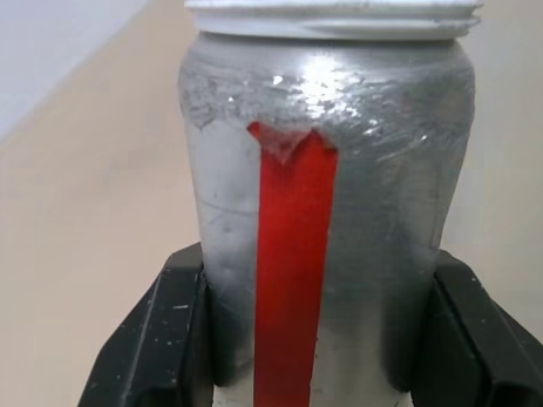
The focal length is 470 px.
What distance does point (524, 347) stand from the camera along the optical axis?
0.208 feet

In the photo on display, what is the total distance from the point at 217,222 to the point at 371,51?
0.101 feet

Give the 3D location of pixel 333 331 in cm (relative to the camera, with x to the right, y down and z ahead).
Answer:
(0.9, 1.9, 6.7)

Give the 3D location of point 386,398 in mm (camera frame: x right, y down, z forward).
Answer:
(20, 33, 78)

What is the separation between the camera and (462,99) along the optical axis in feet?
0.208

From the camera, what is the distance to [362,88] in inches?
2.28

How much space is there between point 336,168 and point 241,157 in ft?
0.041

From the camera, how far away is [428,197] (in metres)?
0.063

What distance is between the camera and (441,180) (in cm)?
6.4

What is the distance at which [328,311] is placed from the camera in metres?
0.065

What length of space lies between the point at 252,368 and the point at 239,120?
40 millimetres

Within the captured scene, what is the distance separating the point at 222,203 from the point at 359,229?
1.9cm

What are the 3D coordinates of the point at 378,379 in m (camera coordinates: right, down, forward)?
(0.017, 0.029, 0.074)

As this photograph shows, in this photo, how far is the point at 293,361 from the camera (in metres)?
0.069

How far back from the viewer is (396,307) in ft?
0.224

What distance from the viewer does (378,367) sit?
73mm

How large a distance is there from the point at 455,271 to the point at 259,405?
0.040 metres
